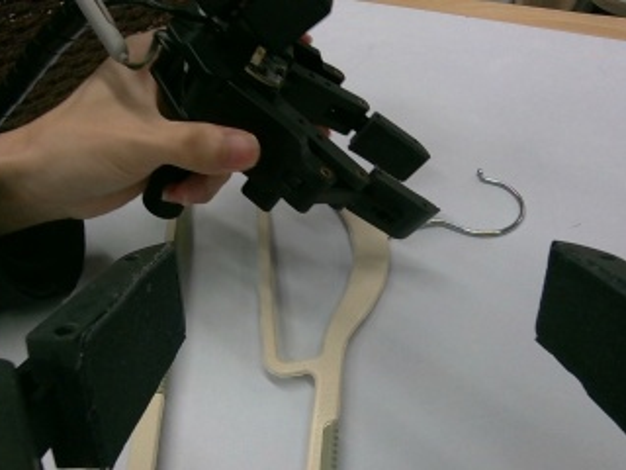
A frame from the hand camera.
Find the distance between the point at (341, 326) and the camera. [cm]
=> approx. 19.5 cm
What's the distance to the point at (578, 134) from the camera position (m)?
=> approx. 0.271 m
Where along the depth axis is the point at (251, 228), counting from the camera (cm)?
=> approx. 26.1 cm
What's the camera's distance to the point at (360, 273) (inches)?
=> approx. 8.5 in
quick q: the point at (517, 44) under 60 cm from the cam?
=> yes
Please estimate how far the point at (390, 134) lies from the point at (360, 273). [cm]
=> approx. 7.5 cm
